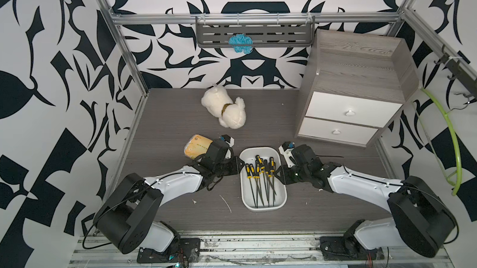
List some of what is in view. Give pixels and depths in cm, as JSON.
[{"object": "green hose loop", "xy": [438, 101], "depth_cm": 73.4}, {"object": "teal crumpled cloth", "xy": [242, 42], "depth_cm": 92.8}]
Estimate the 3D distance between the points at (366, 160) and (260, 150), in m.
0.472
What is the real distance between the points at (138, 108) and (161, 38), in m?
0.405
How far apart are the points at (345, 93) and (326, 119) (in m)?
0.152
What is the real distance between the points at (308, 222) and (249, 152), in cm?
33.4
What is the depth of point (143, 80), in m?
1.212
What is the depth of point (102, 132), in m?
0.912
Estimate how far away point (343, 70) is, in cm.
86.3
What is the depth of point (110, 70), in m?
0.959
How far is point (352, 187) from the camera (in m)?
0.564
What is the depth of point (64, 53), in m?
0.710
